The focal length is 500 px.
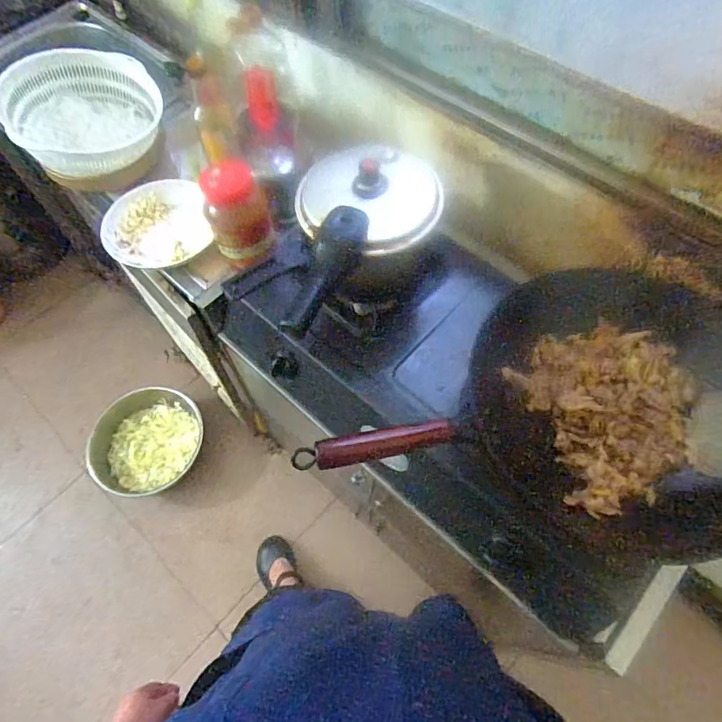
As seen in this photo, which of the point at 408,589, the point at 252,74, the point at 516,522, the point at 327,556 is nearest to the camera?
the point at 516,522

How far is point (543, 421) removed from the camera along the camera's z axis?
0.66 metres

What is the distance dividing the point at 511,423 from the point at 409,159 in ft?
1.26

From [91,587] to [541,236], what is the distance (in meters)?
1.65

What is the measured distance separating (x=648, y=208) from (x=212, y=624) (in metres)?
1.47

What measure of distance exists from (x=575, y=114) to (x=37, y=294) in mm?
1851

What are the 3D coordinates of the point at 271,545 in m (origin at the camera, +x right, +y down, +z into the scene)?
(-0.251, 0.521, 1.402)

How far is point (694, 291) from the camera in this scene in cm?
66.9

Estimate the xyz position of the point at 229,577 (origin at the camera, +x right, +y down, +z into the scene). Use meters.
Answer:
(-0.389, 0.638, 1.465)

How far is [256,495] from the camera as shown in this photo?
1.50 meters

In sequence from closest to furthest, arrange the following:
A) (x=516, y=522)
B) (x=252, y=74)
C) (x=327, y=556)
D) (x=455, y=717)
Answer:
1. (x=455, y=717)
2. (x=516, y=522)
3. (x=252, y=74)
4. (x=327, y=556)

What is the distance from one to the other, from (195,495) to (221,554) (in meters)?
0.19

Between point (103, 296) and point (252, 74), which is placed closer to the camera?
point (252, 74)

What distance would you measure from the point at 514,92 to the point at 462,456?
54.1 centimetres

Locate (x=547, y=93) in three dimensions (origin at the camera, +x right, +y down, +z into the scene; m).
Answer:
(0.265, -0.381, 0.707)

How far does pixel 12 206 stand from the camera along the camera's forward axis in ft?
5.43

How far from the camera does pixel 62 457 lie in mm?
1769

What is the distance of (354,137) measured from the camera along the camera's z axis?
961mm

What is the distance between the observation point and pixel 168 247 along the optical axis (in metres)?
0.90

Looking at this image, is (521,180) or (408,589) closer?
(521,180)

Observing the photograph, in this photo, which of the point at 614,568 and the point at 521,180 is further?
the point at 521,180

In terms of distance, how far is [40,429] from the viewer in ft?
6.09

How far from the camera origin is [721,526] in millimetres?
565
